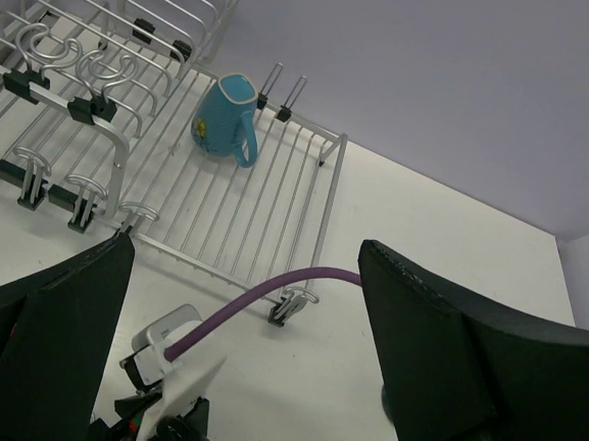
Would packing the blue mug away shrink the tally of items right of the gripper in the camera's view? no
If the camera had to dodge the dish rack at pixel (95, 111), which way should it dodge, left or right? right
